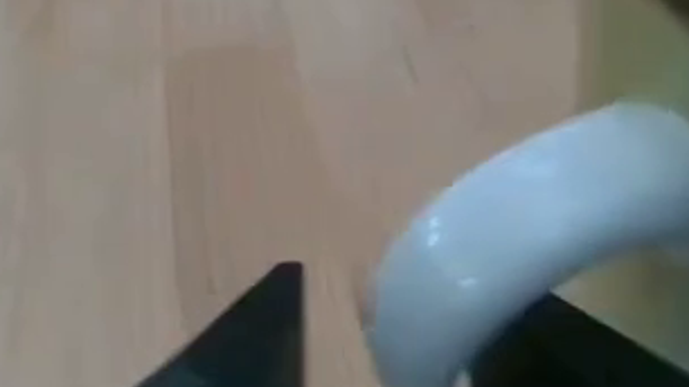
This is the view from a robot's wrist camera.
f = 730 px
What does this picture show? It shows a blurry close-up of a shiny white curved handle between black gripper tips, above a pale wooden surface.
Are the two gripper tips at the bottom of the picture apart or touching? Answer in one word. Apart
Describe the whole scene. A glossy white curved piece, which looks like a handle, comes in from the right over a light wooden surface. Two black gripper tips show at the bottom, and there is a blurry yellowish-green area on the right. The whole picture is soft and out of focus.
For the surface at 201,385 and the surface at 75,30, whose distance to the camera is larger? surface at 75,30
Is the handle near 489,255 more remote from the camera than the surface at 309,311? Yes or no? no
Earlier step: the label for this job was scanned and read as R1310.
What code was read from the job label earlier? R1310
